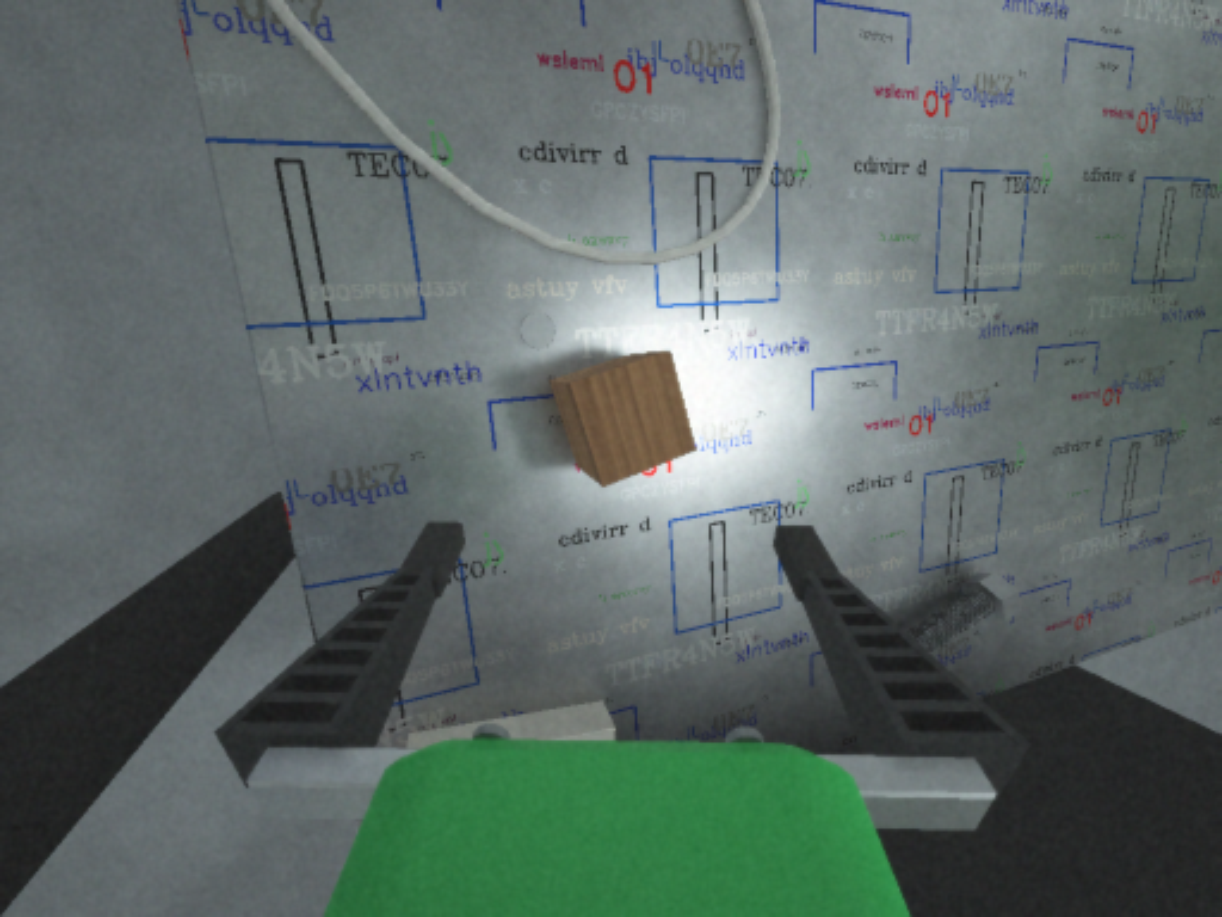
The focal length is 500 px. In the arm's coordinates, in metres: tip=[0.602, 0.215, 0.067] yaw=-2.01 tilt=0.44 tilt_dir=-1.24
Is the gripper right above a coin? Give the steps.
Coin: at (538, 330)
Spot straight below the gripper: (533, 449)
Gap right in the image ≈ 0.004 m
Gap up in the image ≈ 0.063 m
Image right, in the arm's axes = (cos(yaw), sin(yaw)) = (cos(-2.01), sin(-2.01)) = (-0.425, -0.905)
Image up, in the arm's axes = (-sin(yaw), cos(yaw)) = (0.905, -0.425)
Move = gap right * image right + gap up * image up = 0.004 * (-0.425, -0.905) + 0.063 * (0.905, -0.425) = (0.055, -0.030) m
Target = tip + move = (0.602, 0.215) + (0.055, -0.030) = (0.657, 0.185) m
Length of the move = sqrt(0.055^2 + (-0.030)^2) = 0.063 m
Lined up (within 0.02 m)? 0.063 >= 0.02, so no
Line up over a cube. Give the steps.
Cube: at (624, 416)
Spot straight below the gripper: (533, 449)
Gap right in the image ≈ 0.034 m
Gap up in the image ≈ 0.022 m
Image right, in the arm's axes = (cos(yaw), sin(yaw)) = (cos(-2.01), sin(-2.01)) = (-0.425, -0.905)
Image up, in the arm's axes = (-sin(yaw), cos(yaw)) = (0.905, -0.425)
Move = gap right * image right + gap up * image up = 0.034 * (-0.425, -0.905) + 0.022 * (0.905, -0.425) = (0.005, -0.040) m
Target = tip + move = (0.602, 0.215) + (0.005, -0.040) = (0.607, 0.175) m
Length of the move = sqrt(0.005^2 + (-0.040)^2) = 0.040 m
Lined up already (within 0.02 m)? 0.040 >= 0.02, so no
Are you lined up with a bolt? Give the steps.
Bolt: at (967, 610)
Spot straight below the gripper: (533, 449)
Gap right in the image ≈ 0.314 m
Gap up in the image ≈ -0.131 m
Image right, in the arm's axes = (cos(yaw), sin(yaw)) = (cos(-2.01), sin(-2.01)) = (-0.425, -0.905)
Image up, in the arm's axes = (-sin(yaw), cos(yaw)) = (0.905, -0.425)
Move = gap right * image right + gap up * image up = 0.314 * (-0.425, -0.905) + (-0.131) * (0.905, -0.425) = (-0.252, -0.228) m
Target = tip + move = (0.602, 0.215) + (-0.252, -0.228) = (0.350, -0.013) m
Length of the move = sqrt((-0.252)^2 + (-0.228)^2) = 0.340 m
Lined up (within 0.02 m)? 0.340 >= 0.02, so no
